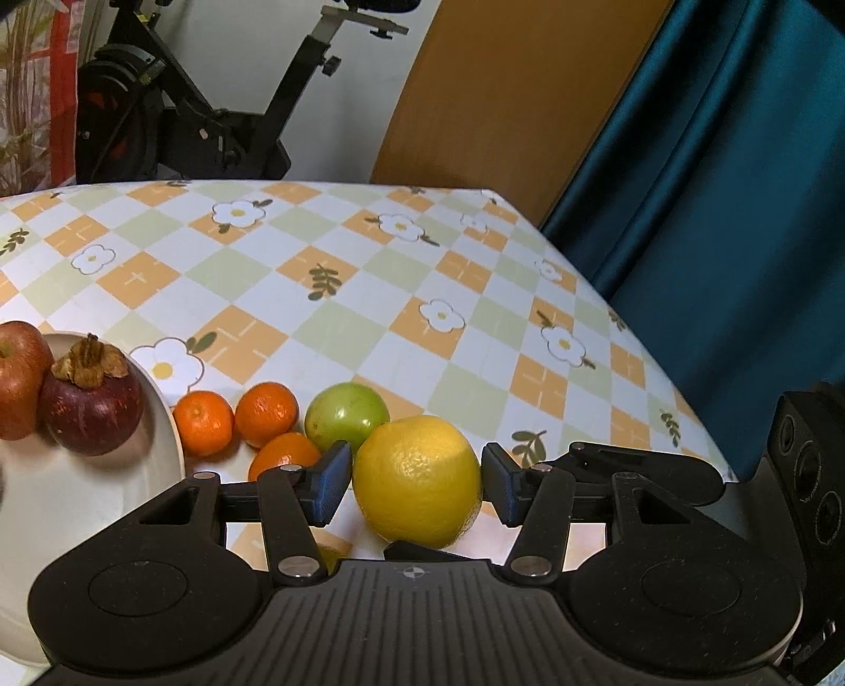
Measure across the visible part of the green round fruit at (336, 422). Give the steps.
True span ≈ 4.5 cm
Edge pixels: (313, 443), (373, 389)
Apparent span = √((373 − 313)² + (443 − 389)²) = 81 px
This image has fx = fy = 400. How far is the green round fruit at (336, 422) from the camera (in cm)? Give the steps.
Depth = focal length × true span ÷ apparent span = 400 × 4.5 ÷ 81 = 22.2 cm
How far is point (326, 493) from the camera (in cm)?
10.5
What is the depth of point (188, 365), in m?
0.228
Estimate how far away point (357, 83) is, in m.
0.952
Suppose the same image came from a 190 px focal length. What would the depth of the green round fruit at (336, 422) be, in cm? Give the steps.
Depth = focal length × true span ÷ apparent span = 190 × 4.5 ÷ 81 = 10.6 cm
